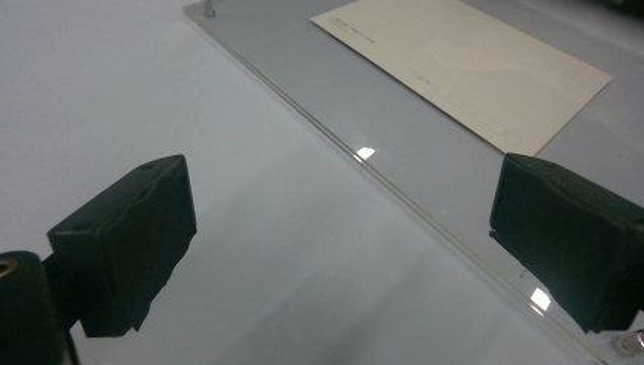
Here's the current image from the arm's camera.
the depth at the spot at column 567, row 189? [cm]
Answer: 7.1 cm
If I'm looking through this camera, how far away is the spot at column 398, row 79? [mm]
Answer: 220 mm
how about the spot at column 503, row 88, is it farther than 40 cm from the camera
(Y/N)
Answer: N
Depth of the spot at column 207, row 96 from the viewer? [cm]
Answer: 20.0 cm
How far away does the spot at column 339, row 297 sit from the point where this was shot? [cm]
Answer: 13.2 cm
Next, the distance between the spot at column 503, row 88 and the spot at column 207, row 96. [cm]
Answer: 19.5 cm
